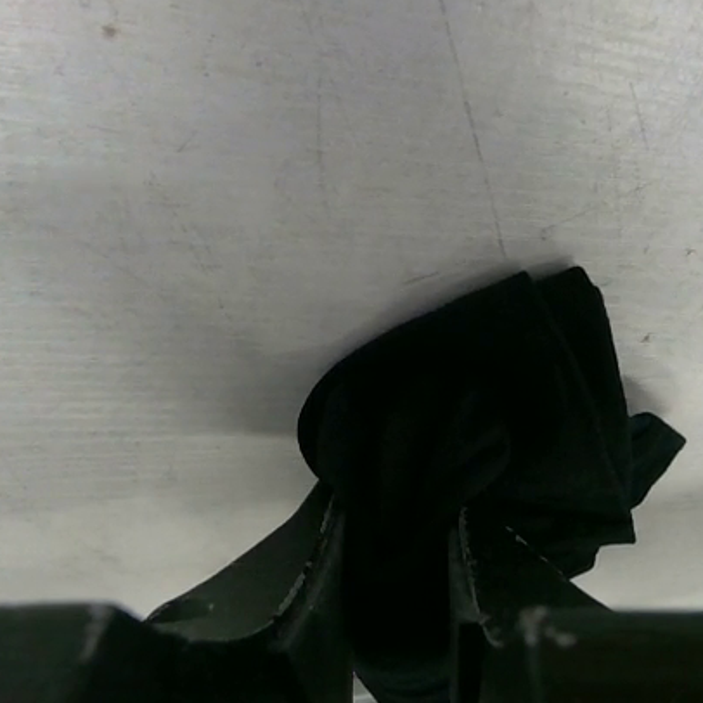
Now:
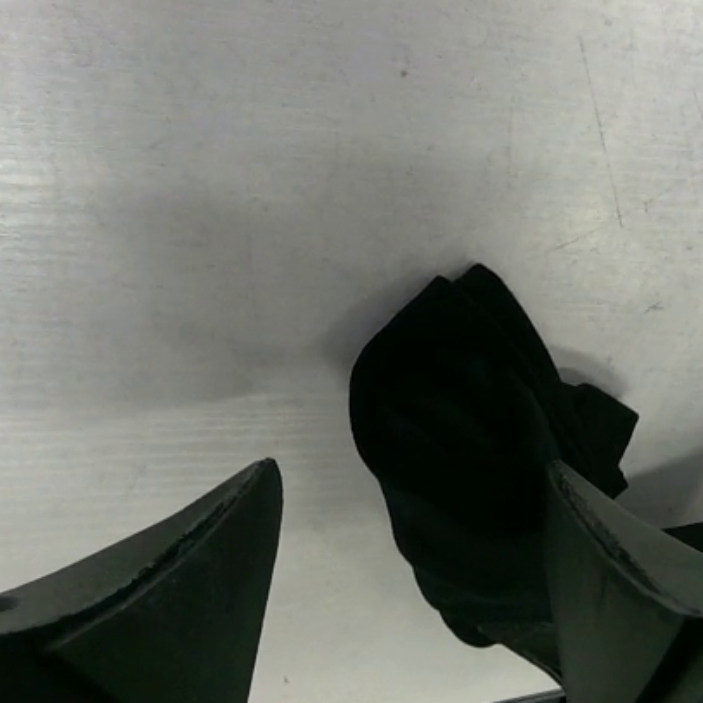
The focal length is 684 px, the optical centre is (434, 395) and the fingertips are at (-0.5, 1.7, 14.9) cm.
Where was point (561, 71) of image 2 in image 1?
[405, 42]
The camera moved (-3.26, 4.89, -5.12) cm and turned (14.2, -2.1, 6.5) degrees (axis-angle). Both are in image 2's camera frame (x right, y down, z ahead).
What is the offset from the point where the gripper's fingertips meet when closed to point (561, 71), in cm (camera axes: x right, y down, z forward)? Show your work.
In image 1: (405, 42)
Lens distortion: small
Corrected for the turn = (405, 42) rotated by (-14.2, 2.1, -6.5) degrees = (404, 239)
Shift in y = 239 - 71 = 168 px
Pixels from centre = 239 - 395 = -156 px
Depth = (focal length × move down - pixels from centre × move ahead) / shift = (684 × 4.89 - (-156) × (-5.12)) / 168 = (3344.76 - 798.72) / 168 = 2546.04 / 168 = 15.2 cm
Right of the camera = (x - centre x) × depth / focal length = (561 - 434) × 15.2 / 684 = 2.8 cm
Down from the camera = (y - centre y) × depth / focal length = (71 - 395) × 15.2 / 684 = -7.2 cm
From the fingertips = (right, down, depth) - fingertips = (2.8, -7.2, 15.2) - (-0.5, 1.7, 14.9) = (3.3, -8.9, 0.3) cm
Between the fingers? no
